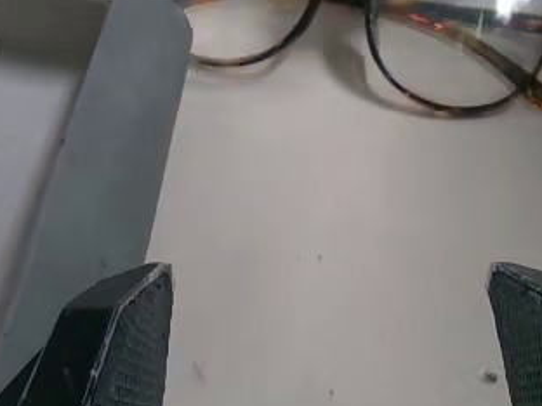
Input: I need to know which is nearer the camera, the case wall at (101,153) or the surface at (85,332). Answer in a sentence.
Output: Looking at the case wall at (101,153) and the surface at (85,332), the camera sits closer to the surface at (85,332).
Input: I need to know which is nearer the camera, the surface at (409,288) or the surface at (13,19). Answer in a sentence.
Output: Looking at the surface at (409,288) and the surface at (13,19), the camera sits closer to the surface at (409,288).
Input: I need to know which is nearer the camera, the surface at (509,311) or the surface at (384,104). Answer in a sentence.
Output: Looking at the surface at (509,311) and the surface at (384,104), the camera sits closer to the surface at (509,311).
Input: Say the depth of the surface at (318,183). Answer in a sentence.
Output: The z-distance from the camera to the surface at (318,183) is 175 mm.
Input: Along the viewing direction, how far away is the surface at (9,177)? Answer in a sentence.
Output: The z-distance from the camera to the surface at (9,177) is 175 mm.
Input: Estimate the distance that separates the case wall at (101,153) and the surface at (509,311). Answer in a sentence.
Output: From the case wall at (101,153) to the surface at (509,311) it is 92 mm.
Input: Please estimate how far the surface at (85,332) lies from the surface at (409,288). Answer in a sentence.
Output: As the crow flies, the surface at (85,332) to the surface at (409,288) is 95 mm.
